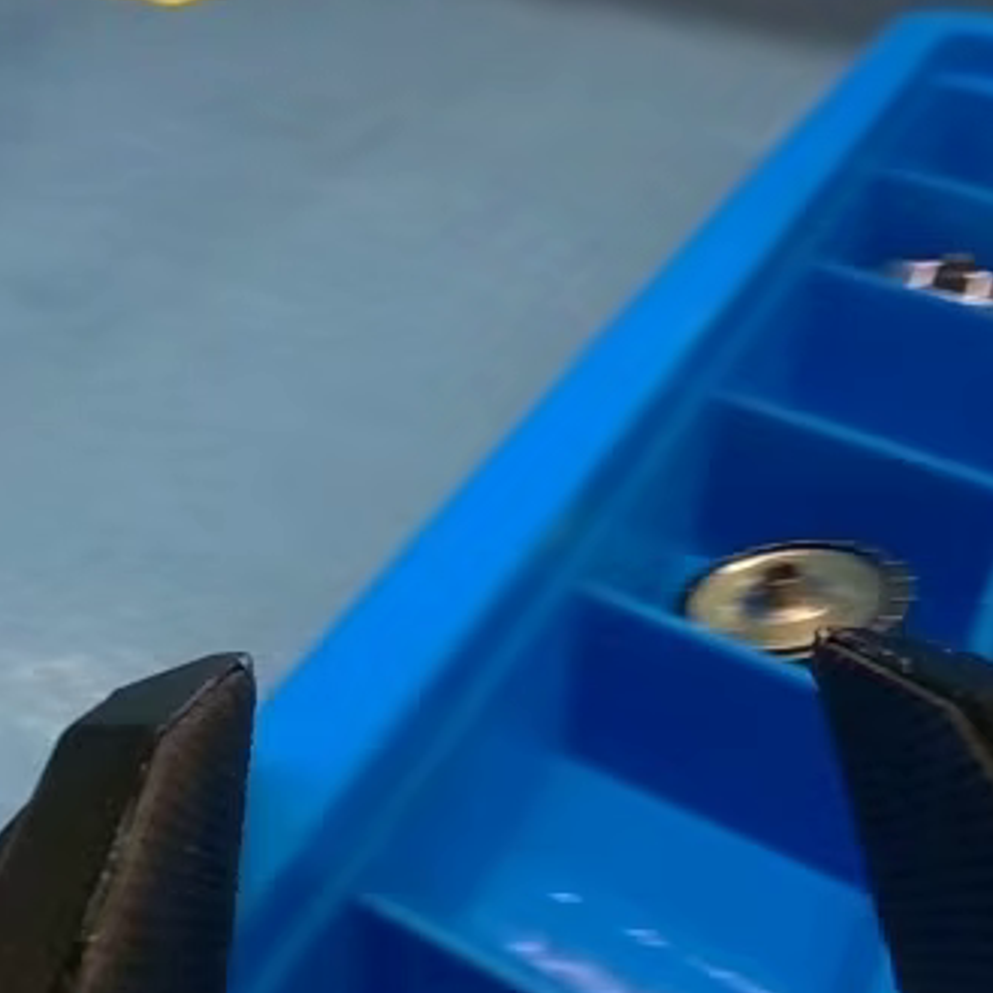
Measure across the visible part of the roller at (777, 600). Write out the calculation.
Real size ≈ 3.0 cm
Endpoints: (683, 600), (909, 600)
Size in pixels = 909 - 683 = 226 px
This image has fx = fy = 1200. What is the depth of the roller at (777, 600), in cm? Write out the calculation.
Distance from the camera = focal length * real size / size in pixels = 1200 * 3.0 / 226 = 15.9 cm
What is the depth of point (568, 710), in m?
0.166
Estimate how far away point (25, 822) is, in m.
0.075
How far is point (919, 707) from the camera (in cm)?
8.4
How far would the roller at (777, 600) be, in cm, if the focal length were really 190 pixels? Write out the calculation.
Distance from the camera = focal length * real size / size in pixels = 190 * 3.0 / 226 = 2.5 cm
